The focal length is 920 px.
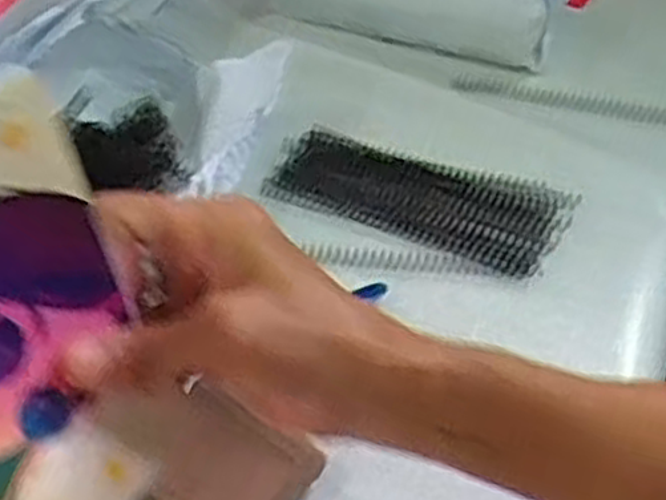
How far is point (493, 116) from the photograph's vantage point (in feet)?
2.481

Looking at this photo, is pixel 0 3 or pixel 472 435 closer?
pixel 472 435

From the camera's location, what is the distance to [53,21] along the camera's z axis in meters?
0.675

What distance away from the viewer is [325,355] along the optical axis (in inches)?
11.94

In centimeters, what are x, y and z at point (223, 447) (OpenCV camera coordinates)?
(-5.7, 10.3, 48.3)

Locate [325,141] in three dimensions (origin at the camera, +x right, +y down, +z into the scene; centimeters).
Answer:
(-0.6, -8.5, 72.2)

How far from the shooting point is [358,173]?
703 millimetres

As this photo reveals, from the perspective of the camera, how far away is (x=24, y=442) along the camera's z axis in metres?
0.291

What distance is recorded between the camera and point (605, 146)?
28.43 inches

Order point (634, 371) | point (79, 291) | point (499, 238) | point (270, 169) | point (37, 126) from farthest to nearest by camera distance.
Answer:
point (270, 169), point (499, 238), point (634, 371), point (79, 291), point (37, 126)

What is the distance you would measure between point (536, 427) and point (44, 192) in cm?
19.2

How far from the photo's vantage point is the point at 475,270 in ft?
2.032

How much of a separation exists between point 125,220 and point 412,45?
1.930 feet

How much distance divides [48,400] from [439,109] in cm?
53.5

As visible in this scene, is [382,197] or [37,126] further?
[382,197]

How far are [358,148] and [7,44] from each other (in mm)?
263

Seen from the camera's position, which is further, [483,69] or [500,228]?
[483,69]

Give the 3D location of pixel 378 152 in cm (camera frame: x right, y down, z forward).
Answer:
(3.5, -7.5, 71.3)

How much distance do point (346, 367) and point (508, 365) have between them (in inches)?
2.81

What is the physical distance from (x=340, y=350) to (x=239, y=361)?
3.3 cm

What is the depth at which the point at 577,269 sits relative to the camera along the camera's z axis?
61.8cm

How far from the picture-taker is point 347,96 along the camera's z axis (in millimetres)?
802

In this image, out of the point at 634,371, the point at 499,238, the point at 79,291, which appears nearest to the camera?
the point at 79,291
